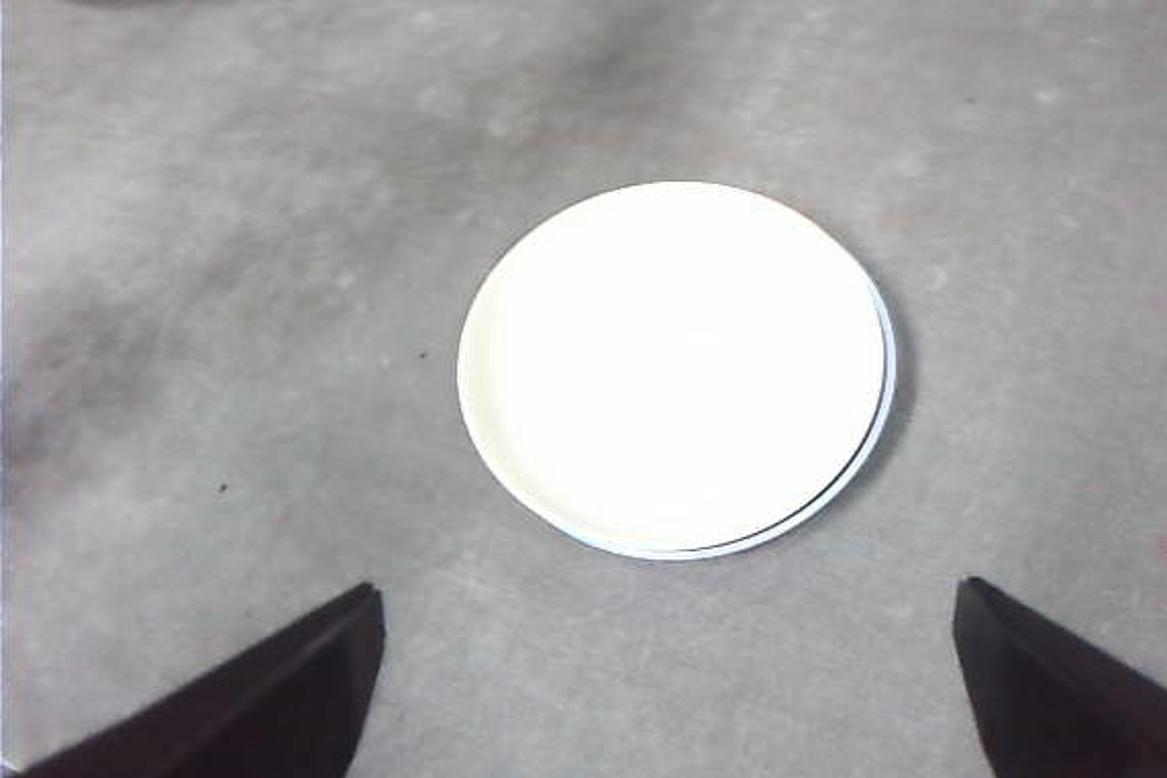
The width of the white plate is 7.9 inches.
Seen from the camera, the white plate lies at a depth of 18.6 inches.
